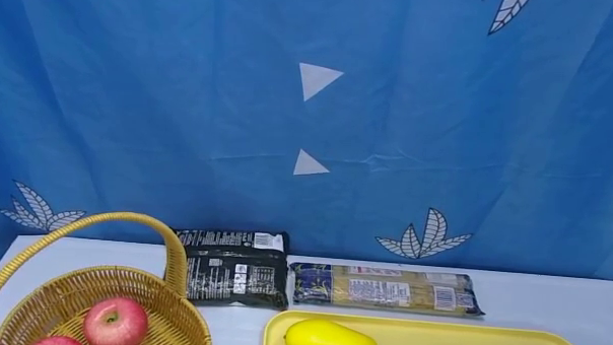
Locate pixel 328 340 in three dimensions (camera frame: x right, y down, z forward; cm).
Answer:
(2.8, 24.1, 58.6)

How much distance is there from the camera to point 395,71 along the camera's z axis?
0.572 meters

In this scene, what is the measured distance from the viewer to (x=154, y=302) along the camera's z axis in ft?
2.068

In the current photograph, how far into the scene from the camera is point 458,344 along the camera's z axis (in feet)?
2.049

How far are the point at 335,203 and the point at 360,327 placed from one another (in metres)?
0.208

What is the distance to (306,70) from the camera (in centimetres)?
55.9

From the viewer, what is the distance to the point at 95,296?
62.8 cm

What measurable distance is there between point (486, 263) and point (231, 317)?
427 millimetres

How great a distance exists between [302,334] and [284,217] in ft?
0.771

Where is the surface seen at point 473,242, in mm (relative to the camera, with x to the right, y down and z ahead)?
(265, 127, 771)

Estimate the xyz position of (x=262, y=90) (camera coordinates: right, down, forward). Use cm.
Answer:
(-5.4, -10.9, 57.7)

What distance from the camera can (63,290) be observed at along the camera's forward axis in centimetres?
59.8

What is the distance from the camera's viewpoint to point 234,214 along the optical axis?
75.0 centimetres

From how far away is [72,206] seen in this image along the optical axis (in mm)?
710

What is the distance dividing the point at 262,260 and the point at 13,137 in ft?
1.339

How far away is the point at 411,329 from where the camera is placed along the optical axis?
0.620 meters
